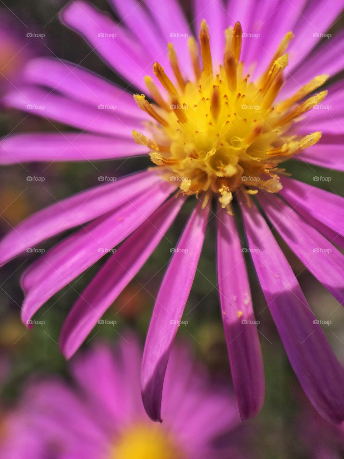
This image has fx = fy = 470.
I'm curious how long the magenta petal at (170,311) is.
About 1.3 cm
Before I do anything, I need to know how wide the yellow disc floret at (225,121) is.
About 1.2 cm
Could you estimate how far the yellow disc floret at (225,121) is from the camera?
About 3.0 cm
